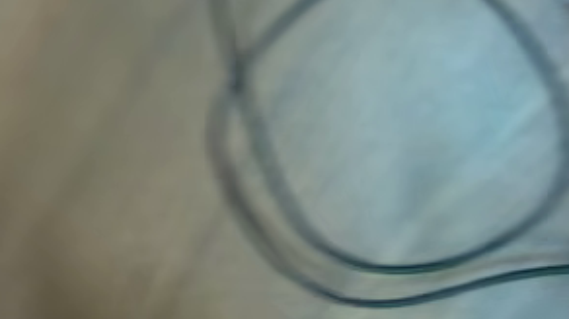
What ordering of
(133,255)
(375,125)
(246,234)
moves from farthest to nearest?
(133,255), (246,234), (375,125)

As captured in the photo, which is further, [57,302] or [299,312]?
[57,302]

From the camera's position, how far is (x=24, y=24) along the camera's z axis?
0.474m

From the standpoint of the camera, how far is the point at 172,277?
0.430 metres

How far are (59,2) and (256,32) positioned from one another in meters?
0.164

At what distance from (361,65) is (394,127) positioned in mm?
42

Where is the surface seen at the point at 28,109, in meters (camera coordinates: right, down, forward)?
(-0.198, -0.038, 0.473)

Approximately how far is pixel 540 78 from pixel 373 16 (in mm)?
99

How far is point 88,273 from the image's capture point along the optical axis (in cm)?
45.4

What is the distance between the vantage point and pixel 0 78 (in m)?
0.482

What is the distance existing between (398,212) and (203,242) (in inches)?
5.13

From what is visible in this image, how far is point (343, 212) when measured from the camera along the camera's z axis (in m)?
0.388

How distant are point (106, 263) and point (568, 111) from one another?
0.313 metres

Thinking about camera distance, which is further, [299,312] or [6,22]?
[6,22]

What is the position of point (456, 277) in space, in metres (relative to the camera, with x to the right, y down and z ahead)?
(0.096, 0.066, 0.366)

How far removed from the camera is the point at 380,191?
0.380 meters

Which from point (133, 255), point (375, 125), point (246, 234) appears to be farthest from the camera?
point (133, 255)

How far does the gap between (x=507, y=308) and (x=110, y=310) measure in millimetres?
265

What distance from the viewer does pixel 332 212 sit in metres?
0.390

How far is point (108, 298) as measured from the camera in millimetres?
448

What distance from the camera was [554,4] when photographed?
1.138 feet

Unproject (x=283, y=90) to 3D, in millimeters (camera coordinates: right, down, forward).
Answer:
(-2, -44, 400)
